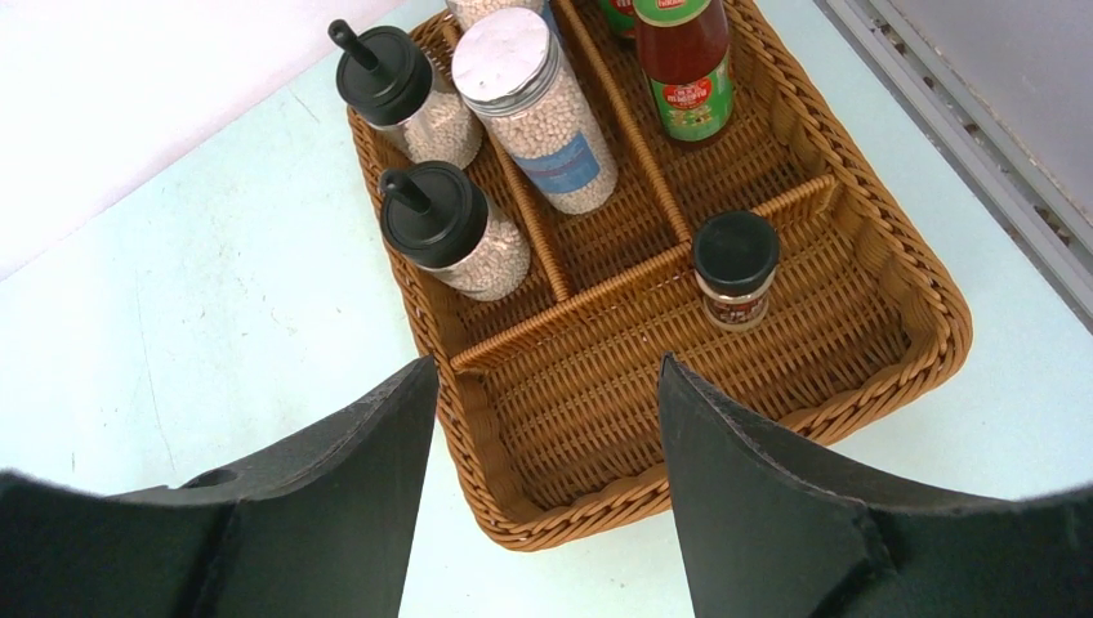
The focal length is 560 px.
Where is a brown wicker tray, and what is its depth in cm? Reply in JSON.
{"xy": [548, 353], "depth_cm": 40.1}
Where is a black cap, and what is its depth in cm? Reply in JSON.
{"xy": [734, 247], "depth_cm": 26.8}
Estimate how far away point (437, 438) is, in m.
0.422
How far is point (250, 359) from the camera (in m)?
0.502
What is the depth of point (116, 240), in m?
0.607
